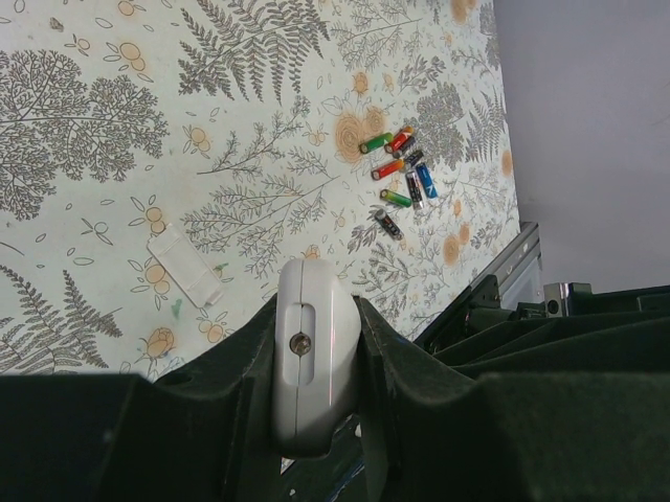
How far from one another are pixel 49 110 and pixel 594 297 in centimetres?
27.1

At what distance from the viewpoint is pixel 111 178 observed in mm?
234

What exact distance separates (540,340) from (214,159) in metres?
0.23

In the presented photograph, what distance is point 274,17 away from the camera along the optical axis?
310mm

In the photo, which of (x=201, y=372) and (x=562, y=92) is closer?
(x=201, y=372)

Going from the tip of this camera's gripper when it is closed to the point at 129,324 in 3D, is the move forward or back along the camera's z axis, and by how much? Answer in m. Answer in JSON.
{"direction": "forward", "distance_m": 0.095}

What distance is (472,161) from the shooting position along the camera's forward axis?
0.55 metres

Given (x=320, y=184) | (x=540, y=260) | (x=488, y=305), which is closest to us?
(x=320, y=184)

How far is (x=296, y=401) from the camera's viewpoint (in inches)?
3.60

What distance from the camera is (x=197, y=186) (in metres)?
0.27

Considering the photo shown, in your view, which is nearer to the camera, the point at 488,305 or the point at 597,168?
the point at 488,305

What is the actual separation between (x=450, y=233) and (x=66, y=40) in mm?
429

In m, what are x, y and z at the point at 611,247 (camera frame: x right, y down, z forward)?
(0.462, -0.012, 0.657)

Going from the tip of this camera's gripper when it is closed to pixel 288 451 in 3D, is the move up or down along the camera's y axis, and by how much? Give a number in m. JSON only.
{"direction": "down", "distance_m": 0.026}

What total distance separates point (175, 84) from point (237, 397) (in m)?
0.25

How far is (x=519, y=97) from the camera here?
64.9cm

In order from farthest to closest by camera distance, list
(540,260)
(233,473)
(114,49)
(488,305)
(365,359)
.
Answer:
(540,260) → (488,305) → (114,49) → (365,359) → (233,473)

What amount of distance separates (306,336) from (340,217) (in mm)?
282

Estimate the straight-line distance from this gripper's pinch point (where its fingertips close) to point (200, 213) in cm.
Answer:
15.7

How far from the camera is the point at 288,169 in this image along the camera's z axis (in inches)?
12.86

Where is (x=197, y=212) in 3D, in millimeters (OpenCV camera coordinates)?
(-86, -28, 273)

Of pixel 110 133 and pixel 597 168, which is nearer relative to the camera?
pixel 110 133

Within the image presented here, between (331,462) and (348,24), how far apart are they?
0.40m

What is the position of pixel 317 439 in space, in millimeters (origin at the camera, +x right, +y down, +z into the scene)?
(-2, 41, 91)

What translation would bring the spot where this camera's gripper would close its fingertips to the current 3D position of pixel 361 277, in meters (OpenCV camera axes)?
(0.035, 0.004, 0.247)

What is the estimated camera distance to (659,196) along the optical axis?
1.925 ft

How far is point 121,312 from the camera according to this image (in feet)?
0.79
